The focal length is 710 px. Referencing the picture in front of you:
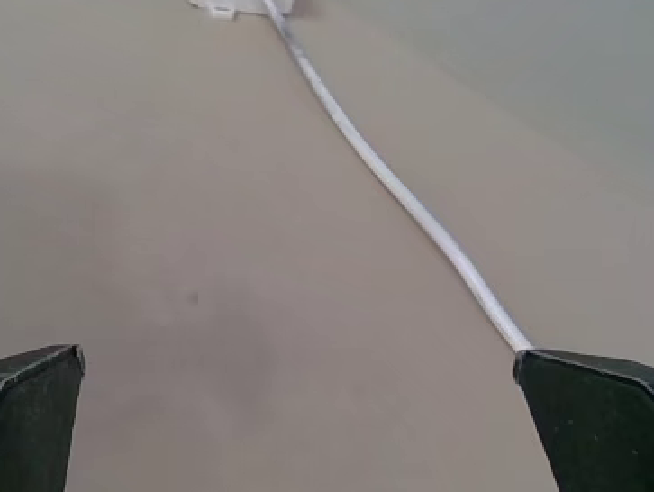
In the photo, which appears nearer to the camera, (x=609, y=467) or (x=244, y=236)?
(x=609, y=467)

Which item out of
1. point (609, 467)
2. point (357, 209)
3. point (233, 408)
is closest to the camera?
point (609, 467)

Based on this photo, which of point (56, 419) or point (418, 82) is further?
point (418, 82)

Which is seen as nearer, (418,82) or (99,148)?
(99,148)

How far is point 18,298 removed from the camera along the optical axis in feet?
0.767

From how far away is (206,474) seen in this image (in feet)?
0.688

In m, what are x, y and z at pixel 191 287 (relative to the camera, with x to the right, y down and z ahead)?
(-0.050, 0.015, 0.260)

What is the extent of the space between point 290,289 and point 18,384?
199 millimetres

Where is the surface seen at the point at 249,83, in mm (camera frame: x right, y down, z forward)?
(-39, -80, 354)

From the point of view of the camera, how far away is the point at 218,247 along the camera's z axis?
0.907 ft

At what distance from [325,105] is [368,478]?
0.194 meters

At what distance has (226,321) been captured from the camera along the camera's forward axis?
0.833 feet

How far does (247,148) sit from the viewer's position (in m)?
0.321

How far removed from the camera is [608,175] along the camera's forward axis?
1.279 feet

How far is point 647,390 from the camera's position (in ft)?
0.254

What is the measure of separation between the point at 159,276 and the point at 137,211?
0.111 ft

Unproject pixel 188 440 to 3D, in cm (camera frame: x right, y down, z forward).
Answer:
(-4.3, 6.1, 21.7)

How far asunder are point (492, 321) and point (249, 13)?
21.9cm

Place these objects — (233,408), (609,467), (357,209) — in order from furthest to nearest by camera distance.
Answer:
(357,209), (233,408), (609,467)

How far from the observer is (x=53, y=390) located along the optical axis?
3.44 inches

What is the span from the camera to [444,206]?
0.332 meters

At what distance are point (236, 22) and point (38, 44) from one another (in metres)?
0.108

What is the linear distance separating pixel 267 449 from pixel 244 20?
253 millimetres
